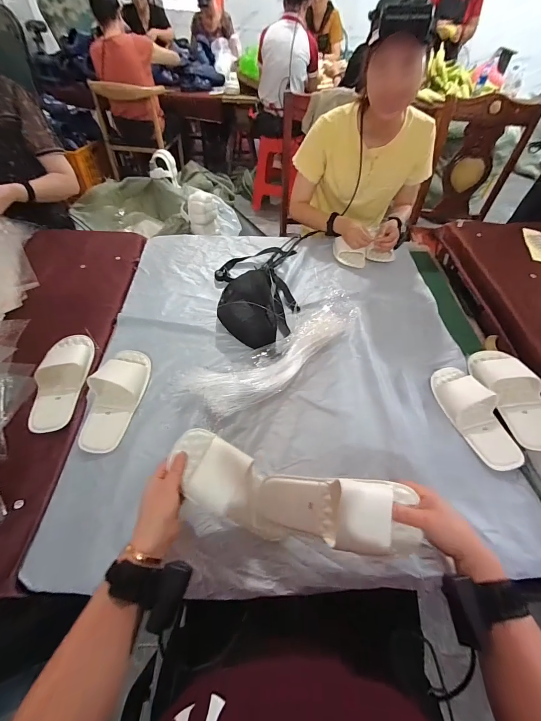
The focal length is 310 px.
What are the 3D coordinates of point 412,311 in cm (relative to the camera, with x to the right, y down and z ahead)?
(39.1, -13.6, 84.6)

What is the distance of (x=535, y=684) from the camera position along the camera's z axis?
0.32 meters

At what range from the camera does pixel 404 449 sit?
1.969 ft

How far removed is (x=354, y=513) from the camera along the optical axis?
0.42m

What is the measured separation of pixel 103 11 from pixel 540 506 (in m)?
2.90

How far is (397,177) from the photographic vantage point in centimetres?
102.3

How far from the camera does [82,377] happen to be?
2.206 feet

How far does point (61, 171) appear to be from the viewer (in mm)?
1129

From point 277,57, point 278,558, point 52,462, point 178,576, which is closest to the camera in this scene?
point 178,576

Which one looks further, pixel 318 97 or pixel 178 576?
pixel 318 97

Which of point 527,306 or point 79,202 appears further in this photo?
point 79,202

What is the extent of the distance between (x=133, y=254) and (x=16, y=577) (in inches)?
32.83

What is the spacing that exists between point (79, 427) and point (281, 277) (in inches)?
25.25

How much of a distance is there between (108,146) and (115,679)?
2822mm

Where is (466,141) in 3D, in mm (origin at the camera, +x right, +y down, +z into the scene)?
(904, -1010, 1415)

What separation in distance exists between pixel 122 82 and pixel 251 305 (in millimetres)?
2209

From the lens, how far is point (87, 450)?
0.57 metres

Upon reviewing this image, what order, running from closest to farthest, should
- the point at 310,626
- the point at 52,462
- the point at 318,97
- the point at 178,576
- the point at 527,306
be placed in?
the point at 178,576, the point at 52,462, the point at 310,626, the point at 527,306, the point at 318,97

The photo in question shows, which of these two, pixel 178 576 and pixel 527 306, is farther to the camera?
pixel 527 306

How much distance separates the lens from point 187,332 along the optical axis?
77.6 cm

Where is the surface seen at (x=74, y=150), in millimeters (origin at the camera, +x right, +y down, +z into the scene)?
(-1361, -1458, 2136)

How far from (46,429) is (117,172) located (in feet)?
7.85

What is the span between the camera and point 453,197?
1570 mm
